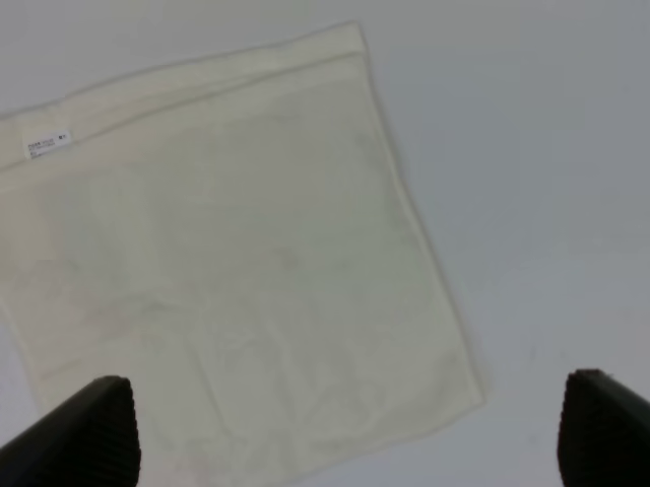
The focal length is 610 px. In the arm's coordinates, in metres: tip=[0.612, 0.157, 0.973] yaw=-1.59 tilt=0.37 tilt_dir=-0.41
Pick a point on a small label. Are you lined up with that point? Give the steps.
Small label: at (46, 145)
Spot straight below the gripper: (273, 273)
Error right in the picture: about -0.127 m
Error up in the picture: about 0.077 m
Picture right, in the arm's axes = (cos(yaw), sin(yaw)) = (cos(-1.59), sin(-1.59)) = (-0.019, -1.000)
Picture up, in the arm's axes = (-sin(yaw), cos(yaw)) = (1.000, -0.019)
Move = error right * picture right + error up * picture up = -0.127 * (-0.019, -1.000) + 0.077 * (1.000, -0.019) = (0.079, 0.126) m
New position = tip + move = (0.612, 0.157) + (0.079, 0.126) = (0.691, 0.283) m
Distance to move = sqrt(0.079^2 + 0.126^2) = 0.149 m
Lined up (within 0.02 m)? 0.149 >= 0.02, so no
